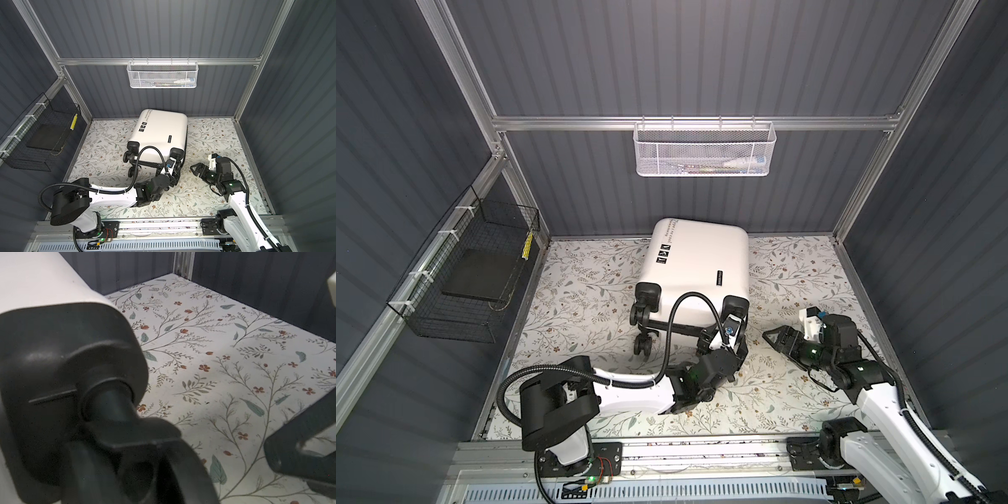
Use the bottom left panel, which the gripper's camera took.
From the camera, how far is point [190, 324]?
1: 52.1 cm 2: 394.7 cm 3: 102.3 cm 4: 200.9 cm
1
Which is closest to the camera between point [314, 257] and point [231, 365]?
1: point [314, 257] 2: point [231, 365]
2
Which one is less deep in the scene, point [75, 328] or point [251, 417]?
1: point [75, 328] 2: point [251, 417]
1
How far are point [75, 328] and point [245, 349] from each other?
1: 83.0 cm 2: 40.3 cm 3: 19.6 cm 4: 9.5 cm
2
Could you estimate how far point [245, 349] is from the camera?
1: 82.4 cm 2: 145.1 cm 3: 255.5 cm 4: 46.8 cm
4
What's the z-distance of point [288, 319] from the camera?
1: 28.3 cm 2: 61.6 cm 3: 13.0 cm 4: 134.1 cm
2
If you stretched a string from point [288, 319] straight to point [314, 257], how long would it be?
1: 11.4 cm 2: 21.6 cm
1
